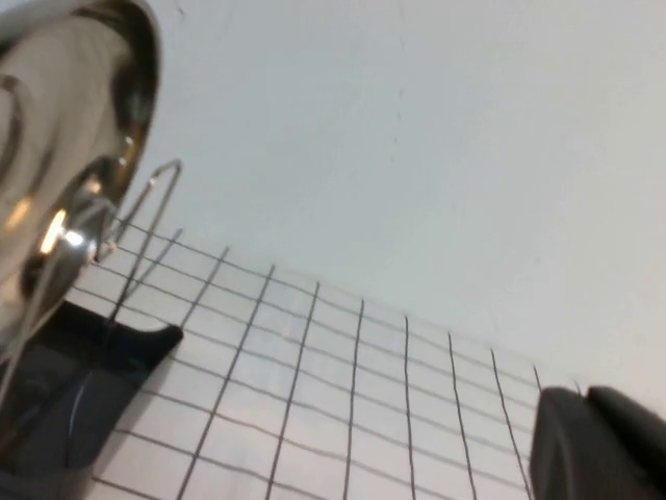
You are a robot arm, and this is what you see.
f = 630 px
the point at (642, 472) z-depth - 87 mm.
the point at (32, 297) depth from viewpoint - 373 mm.
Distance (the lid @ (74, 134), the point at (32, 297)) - 98 mm.
